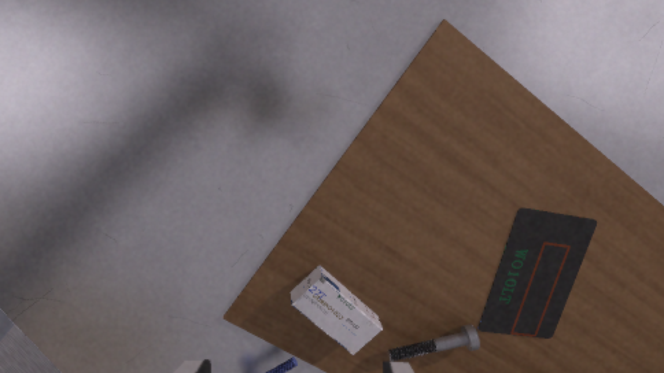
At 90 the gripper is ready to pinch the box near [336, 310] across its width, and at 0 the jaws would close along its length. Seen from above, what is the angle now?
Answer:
47°
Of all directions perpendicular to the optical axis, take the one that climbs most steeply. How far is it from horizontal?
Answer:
21°
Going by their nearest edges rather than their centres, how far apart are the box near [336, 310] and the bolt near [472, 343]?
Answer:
0.019 m
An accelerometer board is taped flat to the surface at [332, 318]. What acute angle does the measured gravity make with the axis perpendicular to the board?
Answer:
0°
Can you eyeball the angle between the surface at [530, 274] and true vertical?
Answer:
90°
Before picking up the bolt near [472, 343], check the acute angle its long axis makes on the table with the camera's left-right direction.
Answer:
9°
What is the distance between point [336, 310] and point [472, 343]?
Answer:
0.088 m
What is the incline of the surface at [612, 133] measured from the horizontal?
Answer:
0°
